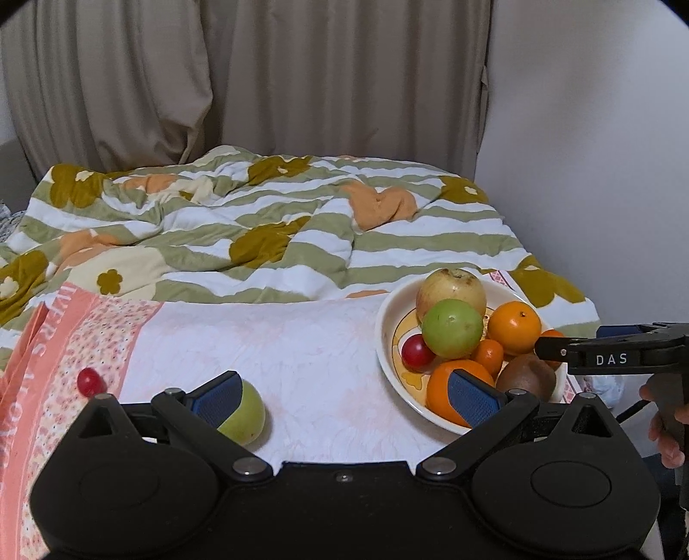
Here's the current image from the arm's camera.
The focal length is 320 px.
Quick one: depth of the spot at pixel column 362, row 222 in m? Answer: It's 0.806 metres away.
Quick one: the spot at pixel column 69, row 350 nearer the lens than the spot at pixel column 357, row 79? Answer: Yes.
Work out how far the spot at pixel column 113, row 97 is from the camera's viewpoint. Use m. Answer: The depth is 0.818 metres.
How far away from the viewer does the spot at pixel column 370, row 440 sit in m? Answer: It's about 0.247 metres away.
For this image, determine the depth of the spot at pixel column 617, row 249. Use m. Answer: The depth is 0.589 metres.
please estimate depth for the spot at pixel column 132, row 343
Use m. Answer: 0.296 metres, roughly.
